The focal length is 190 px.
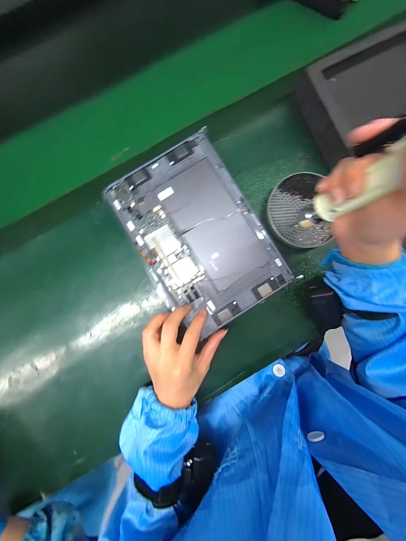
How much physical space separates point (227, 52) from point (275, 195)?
38.2cm

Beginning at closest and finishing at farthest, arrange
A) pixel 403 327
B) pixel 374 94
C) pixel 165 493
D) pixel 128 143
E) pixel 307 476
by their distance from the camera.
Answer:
pixel 307 476, pixel 403 327, pixel 165 493, pixel 374 94, pixel 128 143

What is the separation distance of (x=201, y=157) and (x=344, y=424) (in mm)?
380

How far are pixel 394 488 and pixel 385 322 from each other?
15.3cm

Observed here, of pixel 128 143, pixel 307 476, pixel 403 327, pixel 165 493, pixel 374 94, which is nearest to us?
pixel 307 476

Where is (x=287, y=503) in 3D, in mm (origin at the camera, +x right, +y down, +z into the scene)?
(71, 195, 159)

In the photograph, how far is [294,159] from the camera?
0.31 m

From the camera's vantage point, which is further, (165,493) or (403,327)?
(165,493)

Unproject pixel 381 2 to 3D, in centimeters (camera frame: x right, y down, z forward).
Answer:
(31.4, -47.2, 33.4)

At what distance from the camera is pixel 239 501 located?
0.596ft

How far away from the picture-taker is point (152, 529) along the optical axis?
226 millimetres

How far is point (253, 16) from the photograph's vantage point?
1.227ft

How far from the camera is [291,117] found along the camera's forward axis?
310 millimetres

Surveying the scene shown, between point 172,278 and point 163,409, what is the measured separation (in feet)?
0.55

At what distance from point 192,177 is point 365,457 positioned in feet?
1.22

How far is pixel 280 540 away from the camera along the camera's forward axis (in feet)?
0.46

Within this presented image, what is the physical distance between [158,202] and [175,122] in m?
0.35

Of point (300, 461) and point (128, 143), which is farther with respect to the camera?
point (128, 143)

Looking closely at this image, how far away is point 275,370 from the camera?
33.5cm

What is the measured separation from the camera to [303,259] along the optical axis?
0.30 m

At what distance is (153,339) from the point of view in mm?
229

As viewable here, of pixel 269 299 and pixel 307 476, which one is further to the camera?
pixel 269 299

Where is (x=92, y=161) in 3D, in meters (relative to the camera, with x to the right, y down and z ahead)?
(-0.243, -0.240, 0.416)
